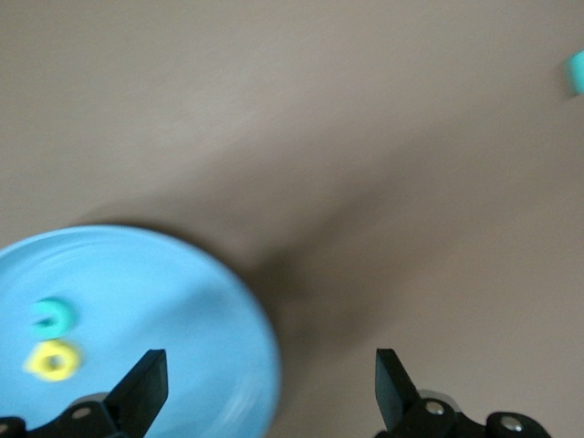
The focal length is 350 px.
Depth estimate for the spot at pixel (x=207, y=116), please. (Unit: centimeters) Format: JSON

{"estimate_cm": 21.6}

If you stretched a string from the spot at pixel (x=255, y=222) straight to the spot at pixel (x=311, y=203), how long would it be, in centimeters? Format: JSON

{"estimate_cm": 3.9}

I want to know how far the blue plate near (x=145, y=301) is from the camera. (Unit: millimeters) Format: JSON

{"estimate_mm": 226}

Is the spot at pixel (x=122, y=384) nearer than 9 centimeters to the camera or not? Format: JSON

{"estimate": false}

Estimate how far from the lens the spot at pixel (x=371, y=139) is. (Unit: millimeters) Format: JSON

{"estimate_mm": 231}

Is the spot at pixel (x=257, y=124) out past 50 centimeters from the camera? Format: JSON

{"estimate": false}

